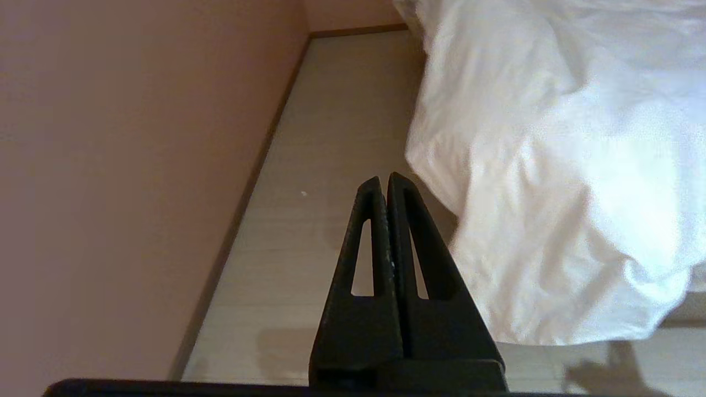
nearer to lens (the point at 270,101 / the point at 146,358) - the point at 146,358
nearer to lens (the point at 184,278 / the point at 526,19) - the point at 526,19
nearer to lens (the point at 40,96 / the point at 265,166) - the point at 40,96
straight-line distance the point at 40,96 to the point at 526,19 - 76.8 cm
the point at 277,220 z distance from camera - 116.1 cm
